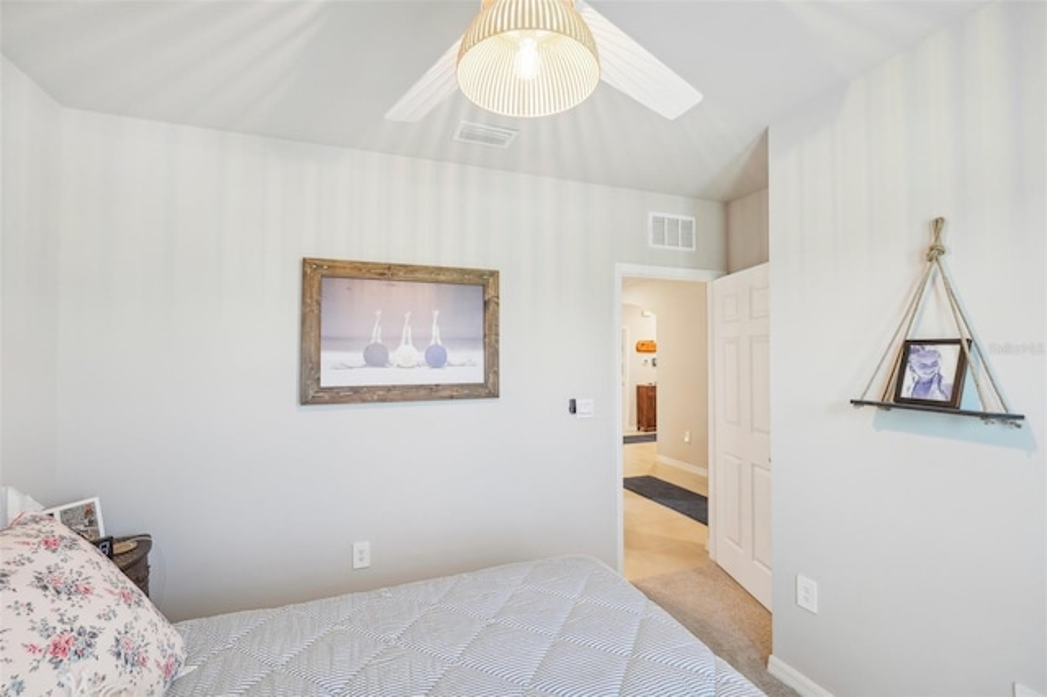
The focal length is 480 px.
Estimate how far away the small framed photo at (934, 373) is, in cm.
160.4
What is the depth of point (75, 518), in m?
1.938
